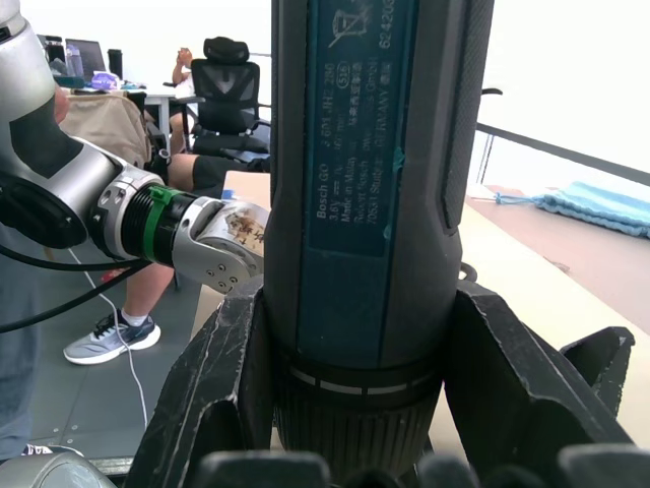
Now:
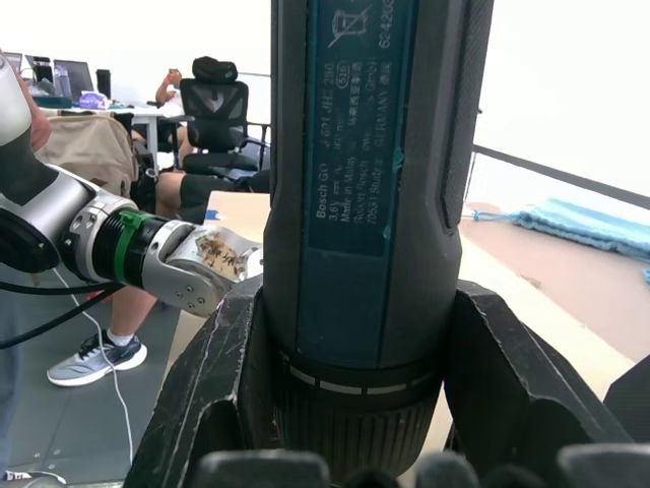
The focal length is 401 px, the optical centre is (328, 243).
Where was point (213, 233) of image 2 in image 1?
[243, 210]
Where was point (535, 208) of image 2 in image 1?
[560, 192]
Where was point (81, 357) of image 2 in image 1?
[97, 336]
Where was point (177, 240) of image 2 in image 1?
[207, 217]
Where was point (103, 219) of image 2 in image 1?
[131, 194]
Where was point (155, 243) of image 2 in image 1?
[186, 220]
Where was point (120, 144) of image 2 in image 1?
[133, 124]
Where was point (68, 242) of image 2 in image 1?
[97, 217]
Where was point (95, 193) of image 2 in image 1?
[122, 168]
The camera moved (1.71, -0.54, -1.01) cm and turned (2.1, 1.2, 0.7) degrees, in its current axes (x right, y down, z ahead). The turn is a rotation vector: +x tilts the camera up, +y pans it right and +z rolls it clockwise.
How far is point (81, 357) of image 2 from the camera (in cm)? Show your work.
Match in image 1: (97, 336)
Lens distortion: small
With the camera's turn undone = (97, 336) rotated by (-2.1, -1.2, -0.7) degrees = (85, 356)
Disparity in x = 85 - 81 = 4 px, too small to triangulate
Estimated depth ≈ 117.2 cm
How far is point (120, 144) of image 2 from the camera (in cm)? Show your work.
Match in image 1: (133, 124)
Lens distortion: small
With the camera's turn undone = (133, 124) rotated by (-2.1, -1.2, -0.7) degrees = (123, 141)
Disparity in x = 123 - 120 = 3 px, too small to triangulate
Estimated depth ≈ 115.6 cm
